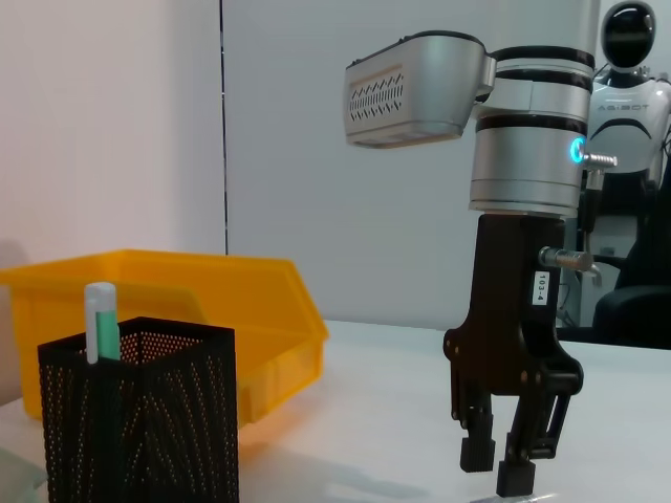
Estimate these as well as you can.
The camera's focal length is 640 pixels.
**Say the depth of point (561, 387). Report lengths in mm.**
Roughly 301 millimeters

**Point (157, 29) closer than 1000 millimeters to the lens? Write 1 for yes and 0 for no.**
1

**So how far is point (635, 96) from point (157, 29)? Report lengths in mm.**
Roughly 1740 millimeters

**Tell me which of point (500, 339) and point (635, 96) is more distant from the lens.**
Point (635, 96)

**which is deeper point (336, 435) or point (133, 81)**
Point (133, 81)

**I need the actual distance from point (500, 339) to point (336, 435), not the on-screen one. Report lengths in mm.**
Roughly 196 millimeters

